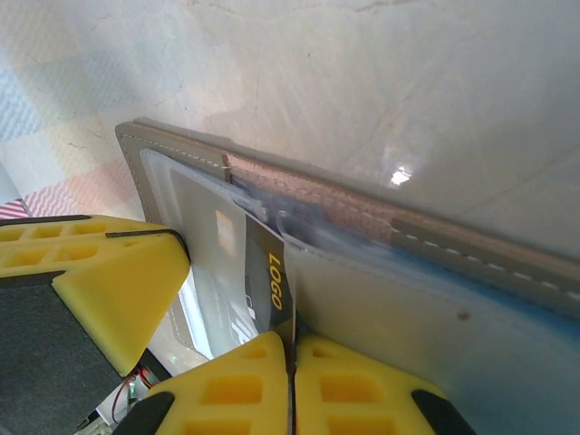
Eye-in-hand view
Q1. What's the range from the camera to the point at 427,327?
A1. 2.5 in, roughly.

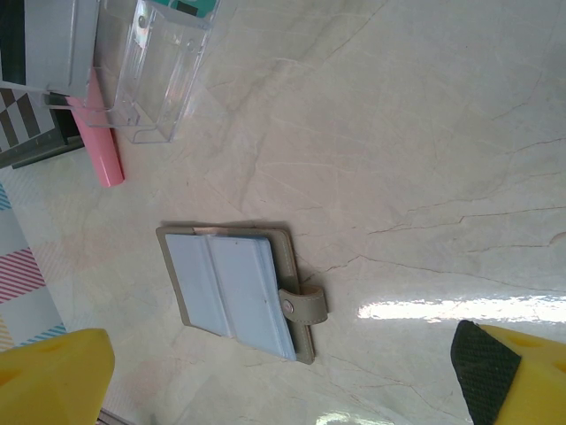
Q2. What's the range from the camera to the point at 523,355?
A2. 2.8 in, roughly.

